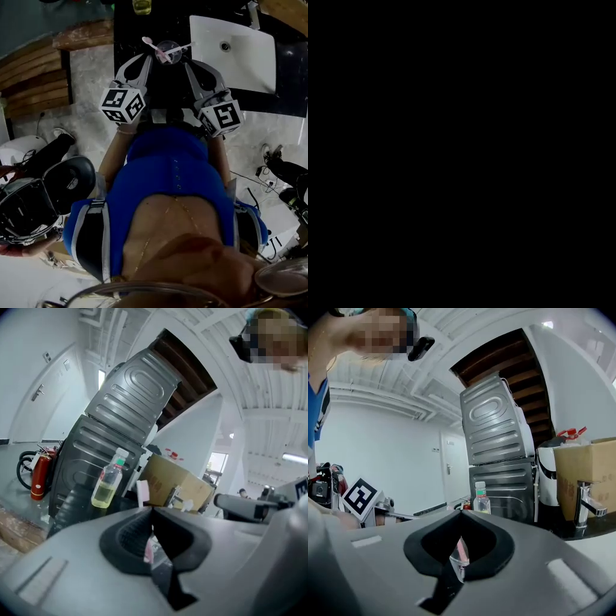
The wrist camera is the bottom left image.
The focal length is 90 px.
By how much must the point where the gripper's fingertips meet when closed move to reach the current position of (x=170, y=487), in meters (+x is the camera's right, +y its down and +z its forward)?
(0.117, 0.129, 0.523)

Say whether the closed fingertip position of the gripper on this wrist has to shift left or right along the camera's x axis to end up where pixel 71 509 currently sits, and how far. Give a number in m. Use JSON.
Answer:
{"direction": "left", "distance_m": 0.222}

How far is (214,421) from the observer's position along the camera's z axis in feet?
3.942

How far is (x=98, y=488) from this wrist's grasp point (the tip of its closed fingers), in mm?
224

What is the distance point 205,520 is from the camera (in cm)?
6.3

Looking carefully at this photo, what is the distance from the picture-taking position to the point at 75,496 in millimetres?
226

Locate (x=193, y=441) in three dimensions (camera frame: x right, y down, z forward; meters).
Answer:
(0.633, -0.323, 1.384)

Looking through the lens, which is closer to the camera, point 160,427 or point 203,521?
point 203,521

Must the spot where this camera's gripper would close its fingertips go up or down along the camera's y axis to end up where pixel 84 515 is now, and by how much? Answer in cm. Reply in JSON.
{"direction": "down", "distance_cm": 9.2}

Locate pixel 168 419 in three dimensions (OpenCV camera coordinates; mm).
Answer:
(328, -969, 1957)

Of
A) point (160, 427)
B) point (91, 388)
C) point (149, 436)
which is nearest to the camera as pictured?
point (149, 436)

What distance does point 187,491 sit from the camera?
2.079 ft

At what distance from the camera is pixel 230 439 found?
2084 millimetres

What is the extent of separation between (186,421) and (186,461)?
3.076ft

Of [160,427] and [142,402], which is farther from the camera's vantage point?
[160,427]

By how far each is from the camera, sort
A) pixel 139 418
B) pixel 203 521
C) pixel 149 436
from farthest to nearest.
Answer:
pixel 149 436 → pixel 139 418 → pixel 203 521

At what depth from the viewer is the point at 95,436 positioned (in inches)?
19.79

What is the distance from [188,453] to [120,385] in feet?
4.024

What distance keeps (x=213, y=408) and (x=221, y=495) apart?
1.795 metres

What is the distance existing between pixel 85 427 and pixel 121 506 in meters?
0.511

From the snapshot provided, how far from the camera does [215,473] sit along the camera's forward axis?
3.236 meters

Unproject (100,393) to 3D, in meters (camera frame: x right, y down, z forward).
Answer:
(-0.346, -0.450, 0.454)

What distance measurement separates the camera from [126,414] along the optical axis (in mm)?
570

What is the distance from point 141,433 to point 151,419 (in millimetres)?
143

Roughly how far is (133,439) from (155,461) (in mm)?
362

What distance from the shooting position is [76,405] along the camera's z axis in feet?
7.155
